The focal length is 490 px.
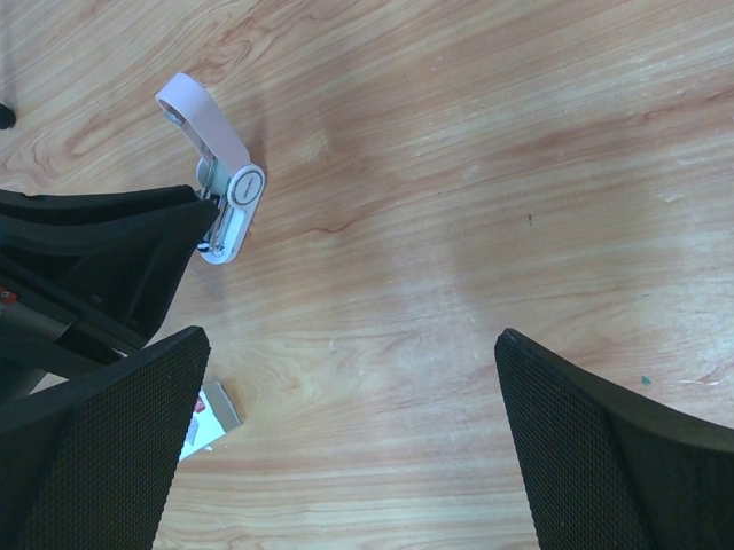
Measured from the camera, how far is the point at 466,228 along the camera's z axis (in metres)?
0.229

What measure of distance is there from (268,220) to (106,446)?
0.643ft

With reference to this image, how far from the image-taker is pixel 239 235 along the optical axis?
281 mm

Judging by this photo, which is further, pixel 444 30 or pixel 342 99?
pixel 342 99

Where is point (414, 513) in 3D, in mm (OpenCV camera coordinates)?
(25, 123, 254)

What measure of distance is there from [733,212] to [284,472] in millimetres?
256

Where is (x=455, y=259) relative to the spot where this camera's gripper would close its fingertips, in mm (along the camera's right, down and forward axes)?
(47, -26, 84)

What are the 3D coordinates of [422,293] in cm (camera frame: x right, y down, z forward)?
(2.7, 0.9, 24.2)

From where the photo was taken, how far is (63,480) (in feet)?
0.267

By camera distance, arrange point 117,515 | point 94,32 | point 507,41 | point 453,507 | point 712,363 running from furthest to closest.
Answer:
point 94,32, point 453,507, point 507,41, point 712,363, point 117,515

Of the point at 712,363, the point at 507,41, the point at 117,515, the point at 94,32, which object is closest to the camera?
the point at 117,515

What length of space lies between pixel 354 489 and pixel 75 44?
1.143 feet

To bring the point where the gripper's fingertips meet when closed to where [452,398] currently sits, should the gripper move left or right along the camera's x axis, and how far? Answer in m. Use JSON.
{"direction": "right", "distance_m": 0.047}

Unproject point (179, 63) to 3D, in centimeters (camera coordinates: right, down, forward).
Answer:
(-11.5, -12.9, 30.0)

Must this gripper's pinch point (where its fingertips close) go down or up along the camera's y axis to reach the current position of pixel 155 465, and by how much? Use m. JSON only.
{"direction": "down", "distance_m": 0.026}

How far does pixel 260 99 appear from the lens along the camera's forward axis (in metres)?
0.275

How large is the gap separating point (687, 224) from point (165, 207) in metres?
0.225

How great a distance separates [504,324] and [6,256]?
192mm

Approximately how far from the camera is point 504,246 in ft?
0.730

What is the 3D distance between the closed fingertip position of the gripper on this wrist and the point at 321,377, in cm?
13.1

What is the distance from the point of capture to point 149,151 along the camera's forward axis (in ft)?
1.041

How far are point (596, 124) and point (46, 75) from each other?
37.4cm

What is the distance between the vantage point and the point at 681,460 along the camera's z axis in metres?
0.061

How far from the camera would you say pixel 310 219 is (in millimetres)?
267

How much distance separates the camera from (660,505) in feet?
0.217

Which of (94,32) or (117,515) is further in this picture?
(94,32)

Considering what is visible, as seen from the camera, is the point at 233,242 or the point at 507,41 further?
the point at 233,242
